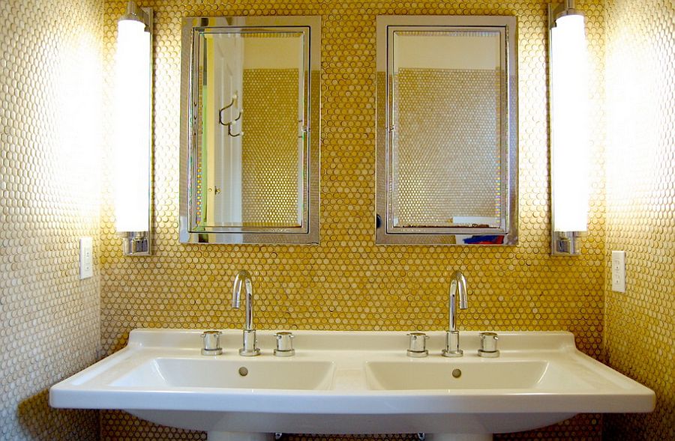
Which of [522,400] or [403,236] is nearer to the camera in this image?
[522,400]

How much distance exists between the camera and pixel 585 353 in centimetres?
156

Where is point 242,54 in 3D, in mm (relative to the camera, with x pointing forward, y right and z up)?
(1588, -297, 521)

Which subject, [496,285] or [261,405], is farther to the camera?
[496,285]

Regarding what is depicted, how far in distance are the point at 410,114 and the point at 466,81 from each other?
0.20m

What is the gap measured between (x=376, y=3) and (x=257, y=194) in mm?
699

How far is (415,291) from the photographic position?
157 centimetres

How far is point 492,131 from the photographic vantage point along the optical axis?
157cm

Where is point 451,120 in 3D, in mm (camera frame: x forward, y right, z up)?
(1569, 351, 311)

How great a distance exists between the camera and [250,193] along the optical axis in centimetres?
158

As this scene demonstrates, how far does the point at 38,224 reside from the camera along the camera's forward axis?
1.27 metres

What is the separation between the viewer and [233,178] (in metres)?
1.58

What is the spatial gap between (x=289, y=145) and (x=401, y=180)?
0.36m

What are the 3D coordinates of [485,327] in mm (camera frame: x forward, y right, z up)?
(1568, 457, -331)

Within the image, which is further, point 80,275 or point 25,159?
point 80,275

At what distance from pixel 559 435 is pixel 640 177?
2.67 ft

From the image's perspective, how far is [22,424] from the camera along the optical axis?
1210mm

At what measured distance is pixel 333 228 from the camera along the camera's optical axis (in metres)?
1.58

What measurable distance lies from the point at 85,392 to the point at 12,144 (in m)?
0.60

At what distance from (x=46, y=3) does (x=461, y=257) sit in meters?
1.35

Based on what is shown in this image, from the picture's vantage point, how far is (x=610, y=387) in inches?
47.3
